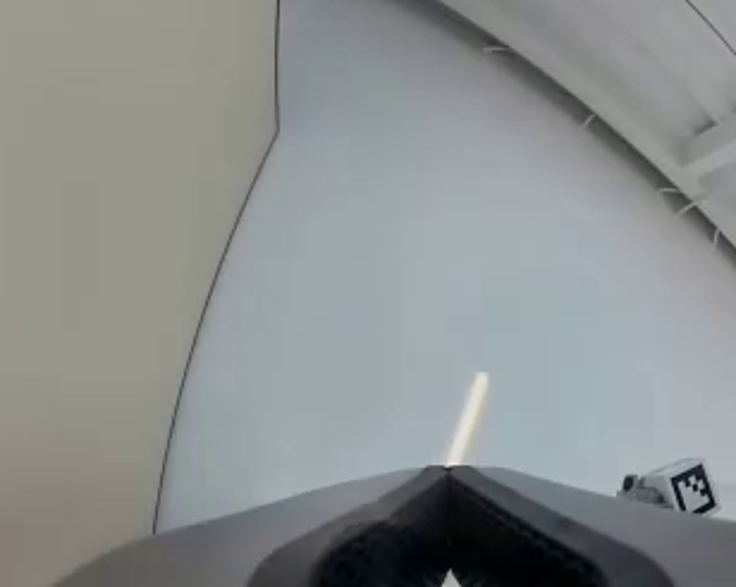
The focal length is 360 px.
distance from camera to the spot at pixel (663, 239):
1.47m
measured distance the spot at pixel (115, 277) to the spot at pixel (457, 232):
0.99m
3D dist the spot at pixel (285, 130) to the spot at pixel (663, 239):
1.83m
